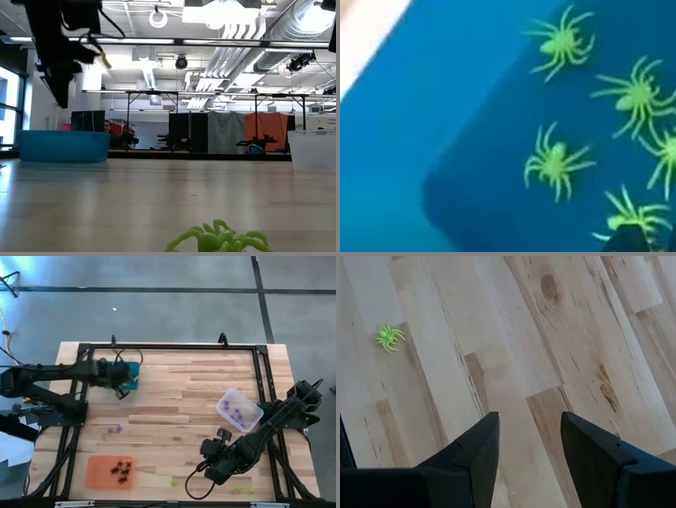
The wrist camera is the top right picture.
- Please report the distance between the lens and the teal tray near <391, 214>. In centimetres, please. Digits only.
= 25.7
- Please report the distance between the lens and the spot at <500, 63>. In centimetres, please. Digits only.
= 25.2
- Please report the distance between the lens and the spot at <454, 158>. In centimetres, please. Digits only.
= 26.5
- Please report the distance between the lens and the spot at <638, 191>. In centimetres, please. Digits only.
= 22.5
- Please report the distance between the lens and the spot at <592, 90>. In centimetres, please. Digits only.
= 23.6
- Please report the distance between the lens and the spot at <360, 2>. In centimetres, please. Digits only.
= 29.8
